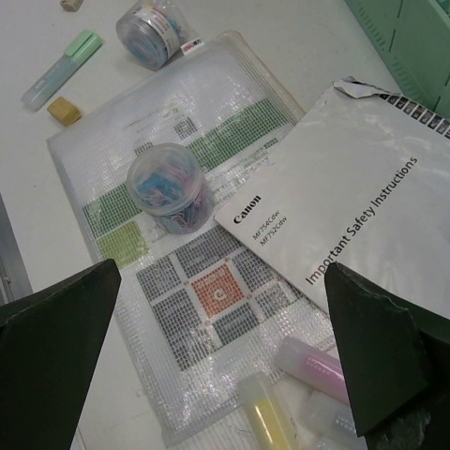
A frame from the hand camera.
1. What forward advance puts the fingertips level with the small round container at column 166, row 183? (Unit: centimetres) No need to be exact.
13 centimetres
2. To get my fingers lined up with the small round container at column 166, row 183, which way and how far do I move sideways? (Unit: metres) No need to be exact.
0.05 metres left
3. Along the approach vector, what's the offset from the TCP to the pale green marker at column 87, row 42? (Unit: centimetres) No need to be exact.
36 centimetres
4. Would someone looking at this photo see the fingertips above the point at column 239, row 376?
yes
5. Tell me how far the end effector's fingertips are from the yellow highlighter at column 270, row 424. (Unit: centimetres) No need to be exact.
15 centimetres
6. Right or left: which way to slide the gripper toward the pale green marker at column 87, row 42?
left
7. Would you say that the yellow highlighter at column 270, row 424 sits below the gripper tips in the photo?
yes
